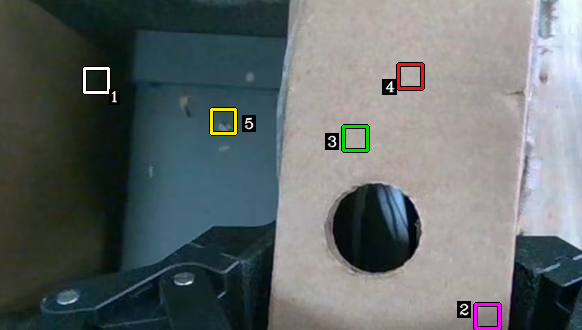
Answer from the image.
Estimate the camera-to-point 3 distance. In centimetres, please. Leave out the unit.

12.1

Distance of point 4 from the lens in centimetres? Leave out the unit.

12.0

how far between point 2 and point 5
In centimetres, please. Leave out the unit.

38.0

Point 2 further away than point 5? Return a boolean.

false

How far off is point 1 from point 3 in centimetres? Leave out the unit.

43.3

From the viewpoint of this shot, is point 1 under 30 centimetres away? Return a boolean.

false

